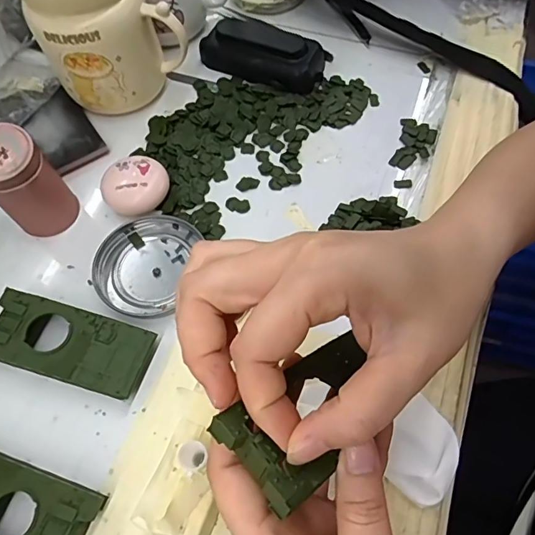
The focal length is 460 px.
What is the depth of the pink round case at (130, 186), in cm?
34.5
